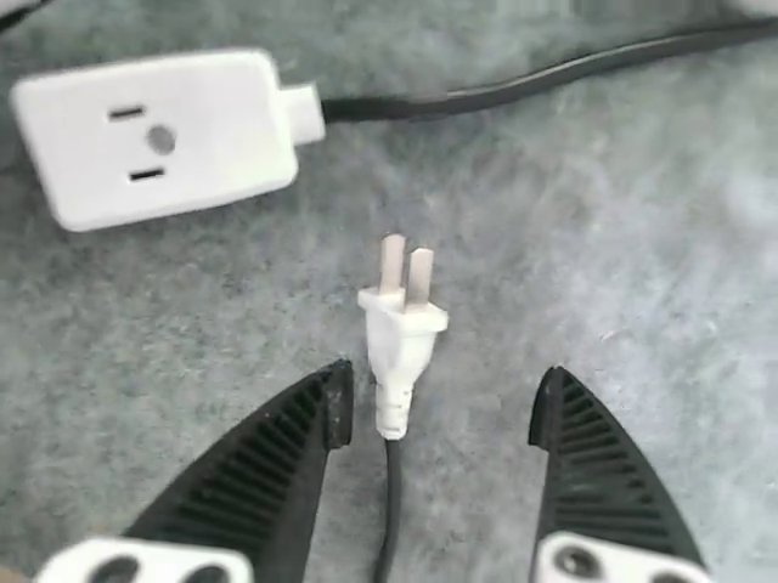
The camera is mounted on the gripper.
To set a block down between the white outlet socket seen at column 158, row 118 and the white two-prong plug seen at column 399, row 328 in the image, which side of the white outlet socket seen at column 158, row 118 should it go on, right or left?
right

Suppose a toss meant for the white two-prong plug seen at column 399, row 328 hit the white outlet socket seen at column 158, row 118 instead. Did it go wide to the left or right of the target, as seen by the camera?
left

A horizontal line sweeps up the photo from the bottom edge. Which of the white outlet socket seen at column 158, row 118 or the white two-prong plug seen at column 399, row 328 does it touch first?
the white two-prong plug

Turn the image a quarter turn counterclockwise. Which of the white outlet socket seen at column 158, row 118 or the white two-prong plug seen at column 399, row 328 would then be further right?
the white two-prong plug

